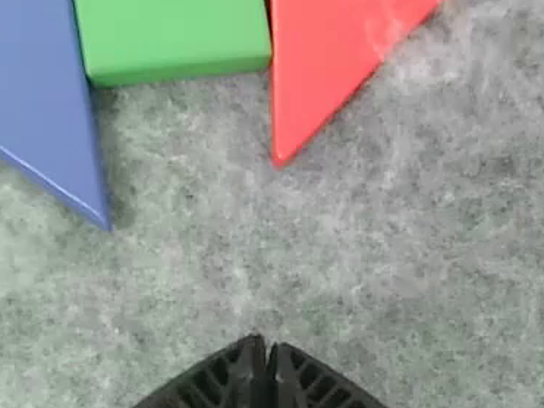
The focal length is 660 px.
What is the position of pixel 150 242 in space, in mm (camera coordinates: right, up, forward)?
(-24, -8, 132)

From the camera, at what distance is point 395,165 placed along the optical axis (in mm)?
138

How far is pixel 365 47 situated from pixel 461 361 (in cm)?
6.7

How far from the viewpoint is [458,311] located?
0.135m

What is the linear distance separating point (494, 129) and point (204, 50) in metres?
0.063

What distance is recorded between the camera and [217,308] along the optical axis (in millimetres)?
131

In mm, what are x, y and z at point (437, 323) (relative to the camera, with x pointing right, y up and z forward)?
(35, -25, 135)

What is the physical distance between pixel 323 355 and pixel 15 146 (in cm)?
7.0

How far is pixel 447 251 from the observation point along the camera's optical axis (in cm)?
13.7

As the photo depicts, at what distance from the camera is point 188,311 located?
131mm

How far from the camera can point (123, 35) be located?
0.127 m

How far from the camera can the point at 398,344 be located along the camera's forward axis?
133 mm

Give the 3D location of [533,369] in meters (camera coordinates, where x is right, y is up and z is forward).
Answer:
(0.055, -0.035, 0.135)

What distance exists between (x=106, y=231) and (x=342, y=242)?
0.047 m

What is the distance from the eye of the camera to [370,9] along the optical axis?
13.7 centimetres

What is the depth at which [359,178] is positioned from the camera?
13.7cm

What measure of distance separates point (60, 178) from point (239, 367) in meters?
0.047
